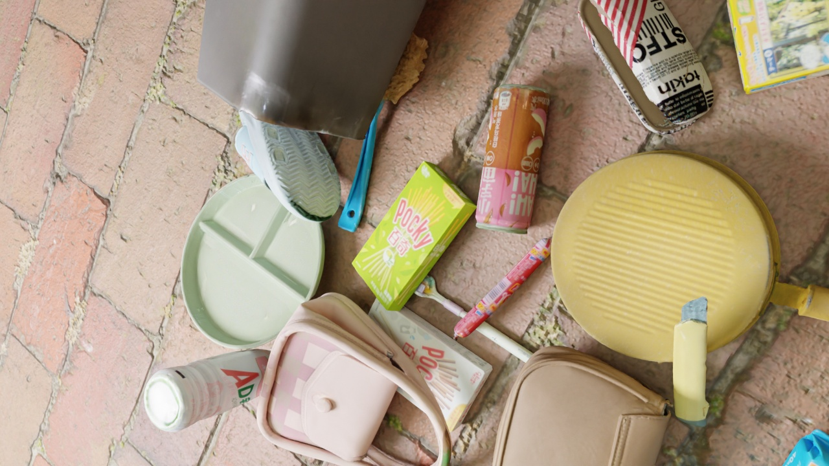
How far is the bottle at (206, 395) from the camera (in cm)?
70.9
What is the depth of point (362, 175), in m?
0.679
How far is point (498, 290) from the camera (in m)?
0.620
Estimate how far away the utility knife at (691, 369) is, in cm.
51.7
